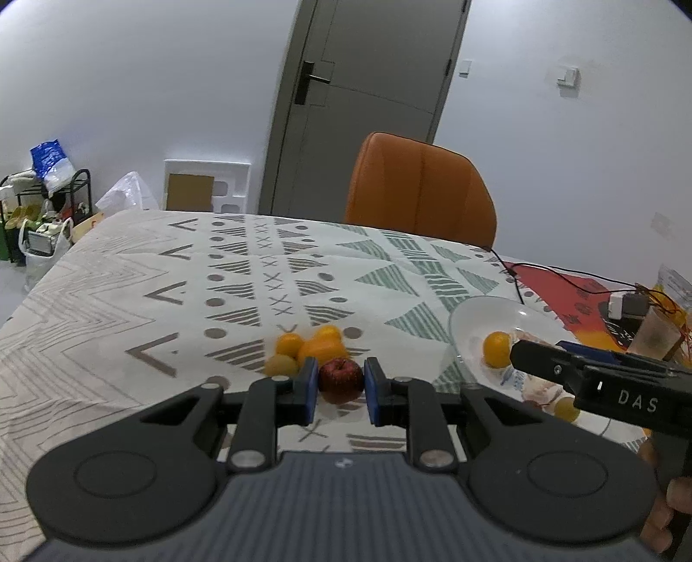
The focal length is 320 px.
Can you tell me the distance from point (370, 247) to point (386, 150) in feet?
1.271

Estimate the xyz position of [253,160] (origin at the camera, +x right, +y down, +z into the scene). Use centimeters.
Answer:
(-46.3, -66.0, 151.7)

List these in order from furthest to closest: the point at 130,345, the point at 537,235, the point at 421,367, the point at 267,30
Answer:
1. the point at 267,30
2. the point at 537,235
3. the point at 421,367
4. the point at 130,345

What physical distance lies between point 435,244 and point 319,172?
123.8cm

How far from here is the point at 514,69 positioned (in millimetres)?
1018

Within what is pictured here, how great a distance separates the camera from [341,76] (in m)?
1.370

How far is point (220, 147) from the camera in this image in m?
1.438

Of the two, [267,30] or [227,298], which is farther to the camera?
[267,30]

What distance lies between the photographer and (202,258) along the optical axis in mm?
349

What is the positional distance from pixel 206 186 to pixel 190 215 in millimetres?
1204

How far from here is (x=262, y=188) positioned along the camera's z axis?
1607 millimetres

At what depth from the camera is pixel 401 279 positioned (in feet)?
1.346

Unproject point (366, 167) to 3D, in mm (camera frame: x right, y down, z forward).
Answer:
(51, -272, 691)

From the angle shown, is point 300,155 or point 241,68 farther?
point 300,155

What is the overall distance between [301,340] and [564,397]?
26.0 cm

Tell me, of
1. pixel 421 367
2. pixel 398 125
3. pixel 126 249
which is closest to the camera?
pixel 421 367

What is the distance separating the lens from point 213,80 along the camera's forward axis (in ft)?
4.036

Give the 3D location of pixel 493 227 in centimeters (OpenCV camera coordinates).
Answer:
(43.1, -17.7, 84.4)

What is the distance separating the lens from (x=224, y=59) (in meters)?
1.182

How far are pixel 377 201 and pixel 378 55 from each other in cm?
118.4

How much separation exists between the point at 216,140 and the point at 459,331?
5.105ft

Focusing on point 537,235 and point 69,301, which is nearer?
point 69,301

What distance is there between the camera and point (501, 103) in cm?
113.9
